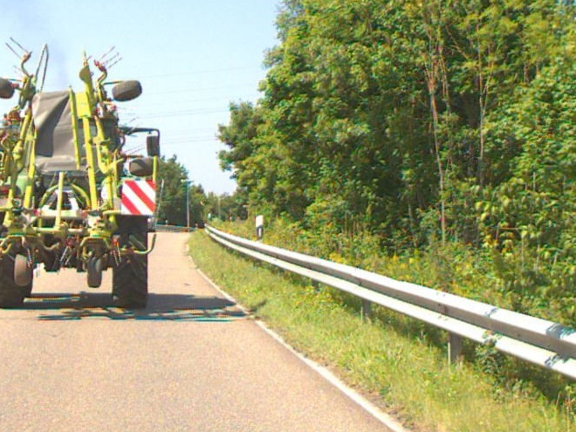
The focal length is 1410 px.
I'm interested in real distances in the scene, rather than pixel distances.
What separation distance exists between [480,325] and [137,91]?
861cm

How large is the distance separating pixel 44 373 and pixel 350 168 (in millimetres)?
30779

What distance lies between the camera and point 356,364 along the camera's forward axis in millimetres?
12314

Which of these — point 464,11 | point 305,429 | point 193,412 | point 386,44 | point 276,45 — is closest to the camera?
point 305,429

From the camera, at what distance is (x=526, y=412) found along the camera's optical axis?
377 inches

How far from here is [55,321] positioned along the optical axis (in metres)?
17.5

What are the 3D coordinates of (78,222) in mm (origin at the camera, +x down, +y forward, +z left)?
(82, 19710, 2942)

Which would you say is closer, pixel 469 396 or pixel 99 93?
pixel 469 396

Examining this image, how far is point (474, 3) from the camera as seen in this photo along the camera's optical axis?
36377 mm

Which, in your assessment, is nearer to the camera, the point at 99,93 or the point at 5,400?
the point at 5,400

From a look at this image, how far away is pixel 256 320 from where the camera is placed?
58.9 feet

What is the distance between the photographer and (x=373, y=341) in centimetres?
1332

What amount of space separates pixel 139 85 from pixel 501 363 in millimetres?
8889

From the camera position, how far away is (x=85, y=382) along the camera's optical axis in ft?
37.7

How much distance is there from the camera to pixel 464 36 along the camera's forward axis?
36.0m

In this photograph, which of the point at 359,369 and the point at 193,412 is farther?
the point at 359,369

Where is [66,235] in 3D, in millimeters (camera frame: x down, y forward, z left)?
(233, 17912, 2829)

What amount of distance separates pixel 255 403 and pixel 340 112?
1415 inches

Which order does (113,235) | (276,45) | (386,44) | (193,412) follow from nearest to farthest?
(193,412), (113,235), (386,44), (276,45)

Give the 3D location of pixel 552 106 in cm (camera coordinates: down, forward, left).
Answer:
(-177, 2456, -446)

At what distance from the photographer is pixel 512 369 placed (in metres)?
10.5

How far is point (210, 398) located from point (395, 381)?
1519 mm

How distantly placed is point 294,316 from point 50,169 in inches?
135
